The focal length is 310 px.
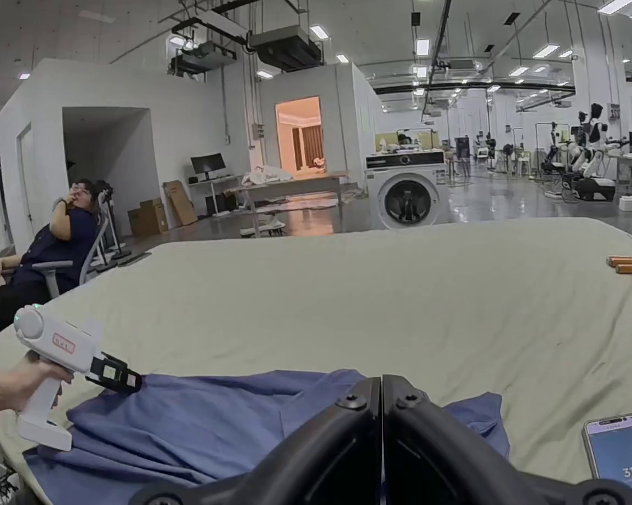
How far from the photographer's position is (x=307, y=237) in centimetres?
121.6

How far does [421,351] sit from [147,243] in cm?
529.1

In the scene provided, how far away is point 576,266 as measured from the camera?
1.853 feet

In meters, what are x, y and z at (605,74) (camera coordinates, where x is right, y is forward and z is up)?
(5.920, 3.836, 3.934)

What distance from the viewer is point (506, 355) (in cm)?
37.6

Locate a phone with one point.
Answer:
(628,465)

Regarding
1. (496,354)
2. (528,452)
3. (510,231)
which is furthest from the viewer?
(510,231)

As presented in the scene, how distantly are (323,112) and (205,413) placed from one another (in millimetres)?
7355

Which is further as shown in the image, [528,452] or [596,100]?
[596,100]

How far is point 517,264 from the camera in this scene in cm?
65.3

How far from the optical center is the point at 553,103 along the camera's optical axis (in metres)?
5.989

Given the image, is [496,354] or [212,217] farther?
[212,217]

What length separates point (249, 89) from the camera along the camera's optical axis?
6.647m

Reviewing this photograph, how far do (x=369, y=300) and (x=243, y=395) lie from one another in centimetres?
32.2

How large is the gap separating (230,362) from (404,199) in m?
2.036

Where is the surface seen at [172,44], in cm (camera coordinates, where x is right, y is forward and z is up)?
(-360.2, 579.1, 463.6)

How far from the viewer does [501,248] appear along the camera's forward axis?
76.5 centimetres

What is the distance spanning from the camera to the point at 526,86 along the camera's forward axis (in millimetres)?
6107
